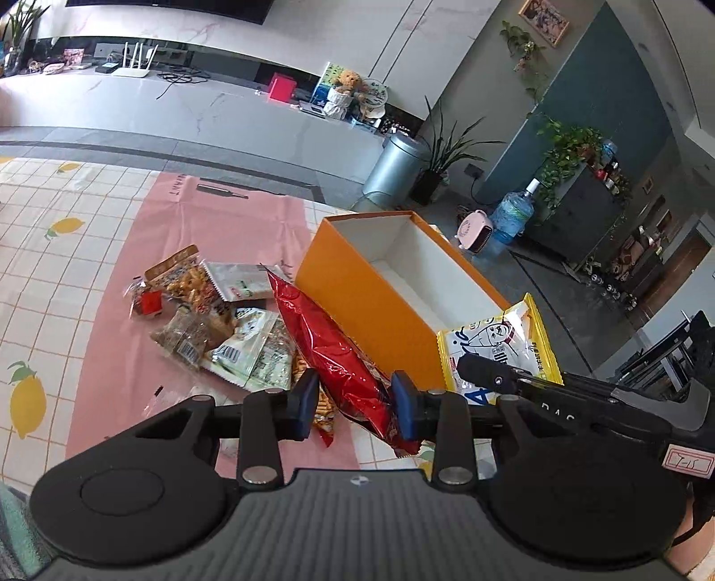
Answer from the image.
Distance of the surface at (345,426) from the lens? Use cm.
35.0 centimeters.
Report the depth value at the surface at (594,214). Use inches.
101.5 inches.
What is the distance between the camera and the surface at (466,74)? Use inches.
68.8 inches.
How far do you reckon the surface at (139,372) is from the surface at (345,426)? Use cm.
22.8 centimeters.
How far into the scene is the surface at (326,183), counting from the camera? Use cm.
175.5 centimeters.
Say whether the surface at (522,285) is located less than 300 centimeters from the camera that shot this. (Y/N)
Y.
